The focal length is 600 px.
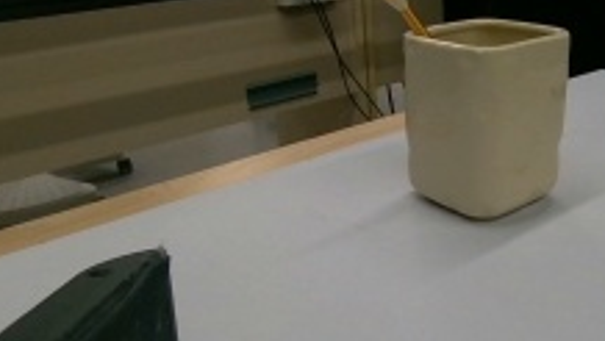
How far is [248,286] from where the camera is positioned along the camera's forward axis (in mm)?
330

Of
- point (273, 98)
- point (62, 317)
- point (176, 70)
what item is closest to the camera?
point (62, 317)

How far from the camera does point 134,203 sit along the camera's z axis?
1.648ft

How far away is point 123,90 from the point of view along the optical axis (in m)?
1.479

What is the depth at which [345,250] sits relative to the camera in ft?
1.167

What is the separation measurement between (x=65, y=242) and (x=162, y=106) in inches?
45.66

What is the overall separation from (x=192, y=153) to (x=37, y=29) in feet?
3.263

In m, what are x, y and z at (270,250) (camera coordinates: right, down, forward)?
(-0.018, 0.049, 0.366)

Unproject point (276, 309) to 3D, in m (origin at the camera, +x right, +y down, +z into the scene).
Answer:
(-0.013, 0.071, 0.308)

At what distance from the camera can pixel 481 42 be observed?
0.400m

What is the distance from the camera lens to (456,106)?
1.127 feet

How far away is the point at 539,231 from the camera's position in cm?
34.8

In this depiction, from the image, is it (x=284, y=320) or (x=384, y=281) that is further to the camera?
(x=384, y=281)

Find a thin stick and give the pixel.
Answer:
[403, 9]

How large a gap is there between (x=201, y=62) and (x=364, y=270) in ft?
4.207

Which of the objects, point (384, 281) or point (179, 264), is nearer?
point (384, 281)

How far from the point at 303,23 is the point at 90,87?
543 millimetres

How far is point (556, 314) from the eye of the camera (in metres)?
0.271
